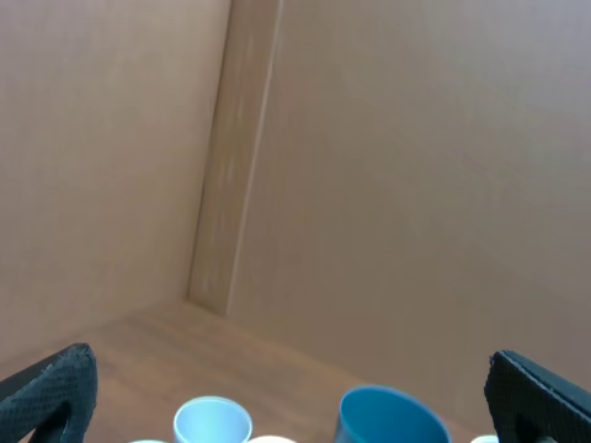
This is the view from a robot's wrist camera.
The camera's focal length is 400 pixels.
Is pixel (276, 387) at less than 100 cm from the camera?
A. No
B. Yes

B.

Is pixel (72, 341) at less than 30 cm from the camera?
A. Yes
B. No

B.

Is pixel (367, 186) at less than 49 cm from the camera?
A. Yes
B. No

B.

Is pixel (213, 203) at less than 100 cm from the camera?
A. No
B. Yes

B.

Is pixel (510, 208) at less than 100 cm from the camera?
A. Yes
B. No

A.

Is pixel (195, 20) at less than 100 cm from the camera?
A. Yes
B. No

A.

